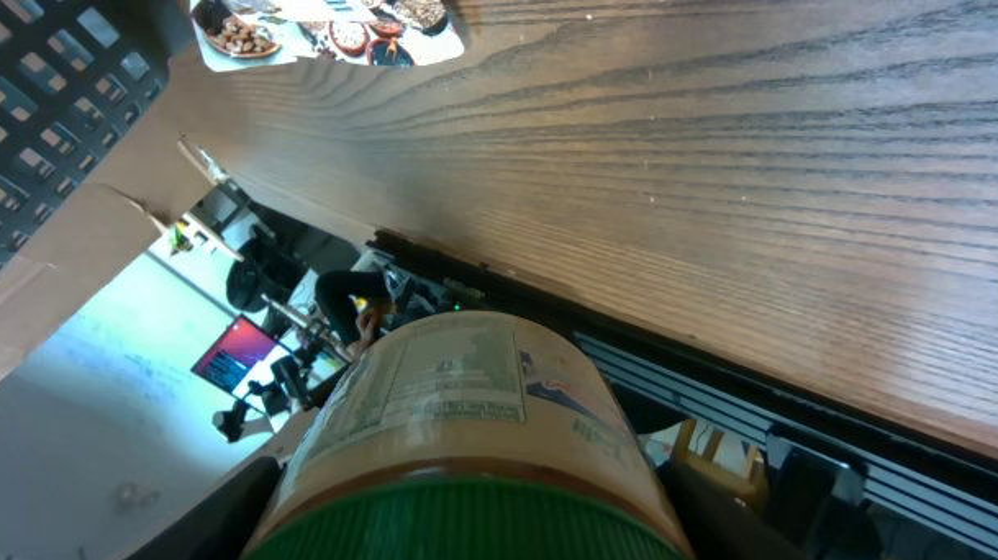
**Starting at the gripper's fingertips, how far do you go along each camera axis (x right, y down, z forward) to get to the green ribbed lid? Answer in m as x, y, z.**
(-0.006, -0.008, -0.036)

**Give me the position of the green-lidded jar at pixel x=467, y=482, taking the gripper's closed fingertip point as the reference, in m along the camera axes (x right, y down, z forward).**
(-0.002, -0.012, -0.031)

